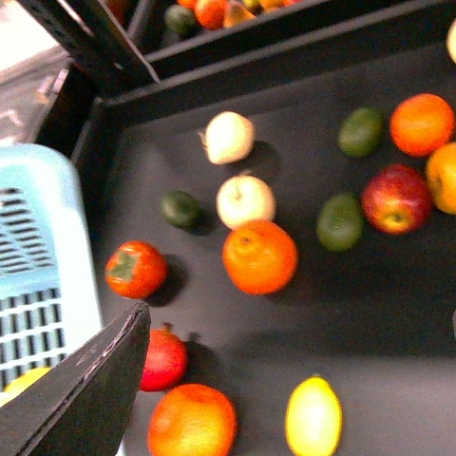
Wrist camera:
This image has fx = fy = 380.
- If this photo were turned upside down, which would then appear higher in it: the lemon located at (x=314, y=413) or the red apple located at (x=396, y=197)? Answer in JSON.
- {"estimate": "the lemon"}
- To set a cup down right next to the red apple located at (x=396, y=197), which side of the image should it go on, right or left? Answer in JSON.
- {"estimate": "right"}
- To make the red apple located at (x=396, y=197)'s bounding box enclose the lemon located at (x=314, y=413) as well, do you extend it on the right or left side? Answer in JSON.
- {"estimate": "left"}
